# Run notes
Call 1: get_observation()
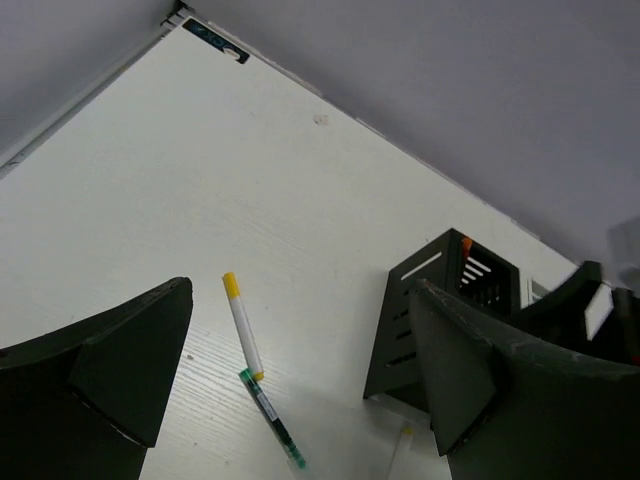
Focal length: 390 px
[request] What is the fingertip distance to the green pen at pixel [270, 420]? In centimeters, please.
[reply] 29.8 centimetres.
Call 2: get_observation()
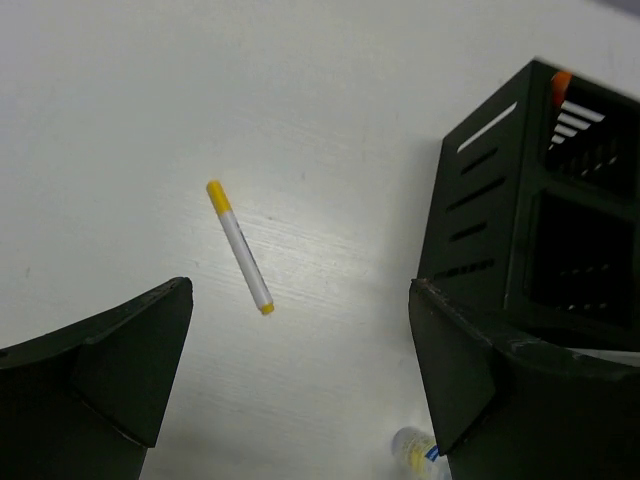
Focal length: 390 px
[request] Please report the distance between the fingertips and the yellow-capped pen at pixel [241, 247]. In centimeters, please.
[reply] 19.5 centimetres.
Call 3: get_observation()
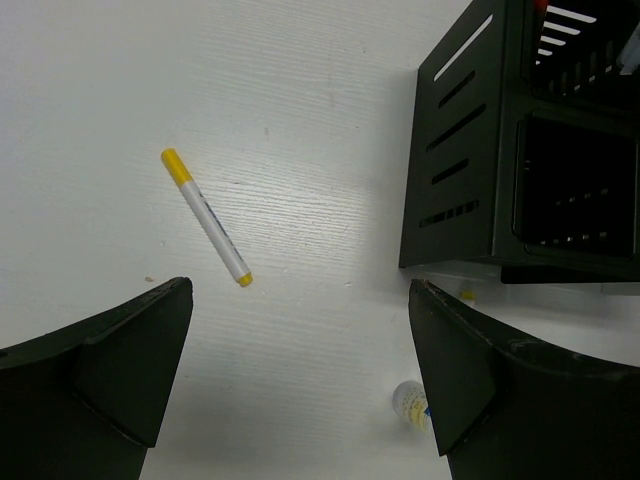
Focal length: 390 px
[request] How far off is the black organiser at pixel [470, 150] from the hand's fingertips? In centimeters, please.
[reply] 16.4 centimetres.
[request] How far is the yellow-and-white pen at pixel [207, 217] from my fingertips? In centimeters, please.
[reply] 18.2 centimetres.
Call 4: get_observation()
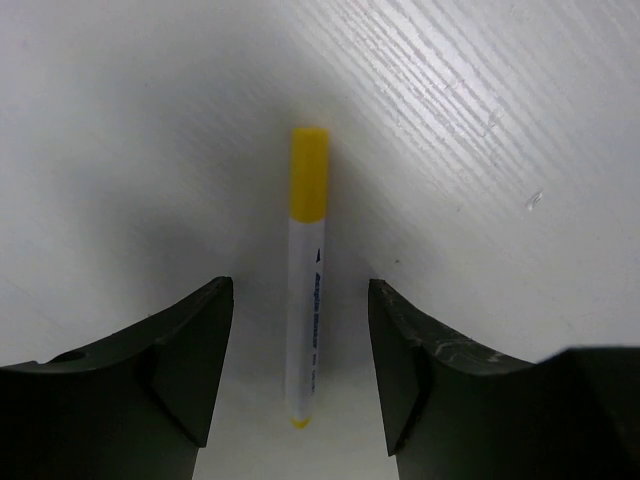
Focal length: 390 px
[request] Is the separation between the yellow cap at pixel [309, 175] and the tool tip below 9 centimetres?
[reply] Yep.
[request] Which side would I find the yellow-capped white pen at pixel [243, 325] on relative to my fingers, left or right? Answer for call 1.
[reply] Left.
